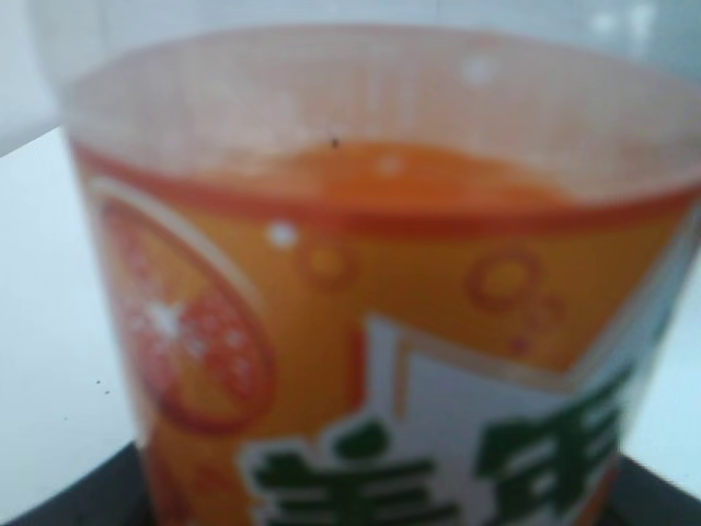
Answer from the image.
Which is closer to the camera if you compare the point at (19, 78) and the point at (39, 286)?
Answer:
the point at (39, 286)
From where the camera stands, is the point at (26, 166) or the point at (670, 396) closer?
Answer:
the point at (670, 396)
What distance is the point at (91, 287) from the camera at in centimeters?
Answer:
approximately 28.7 centimeters
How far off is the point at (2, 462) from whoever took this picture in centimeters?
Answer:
approximately 19.2 centimeters
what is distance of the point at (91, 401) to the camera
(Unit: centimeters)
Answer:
approximately 21.8 centimeters
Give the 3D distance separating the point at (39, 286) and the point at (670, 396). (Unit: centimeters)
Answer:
approximately 30.4 centimeters
